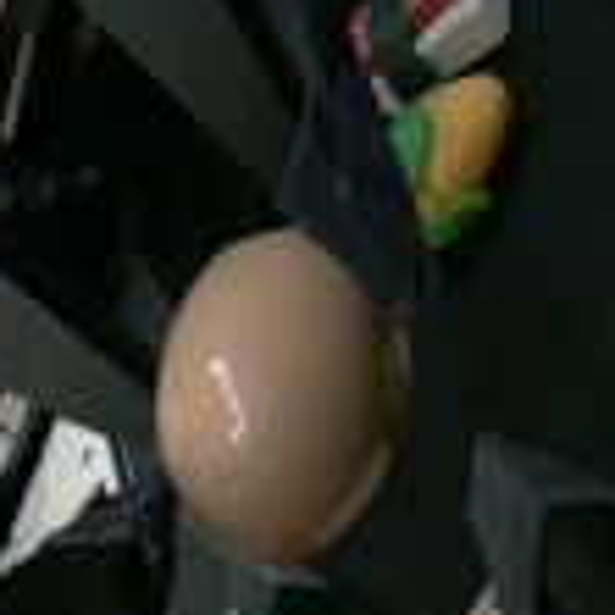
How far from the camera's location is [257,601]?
0.387 metres

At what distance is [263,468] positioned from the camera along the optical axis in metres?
0.133

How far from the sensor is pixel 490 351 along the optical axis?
1.145 feet

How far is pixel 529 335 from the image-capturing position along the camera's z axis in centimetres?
33.6

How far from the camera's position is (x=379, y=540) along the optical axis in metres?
0.378

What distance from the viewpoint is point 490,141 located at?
35.0 cm

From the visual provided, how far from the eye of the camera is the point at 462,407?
355 millimetres

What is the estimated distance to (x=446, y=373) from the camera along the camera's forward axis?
36.6 cm
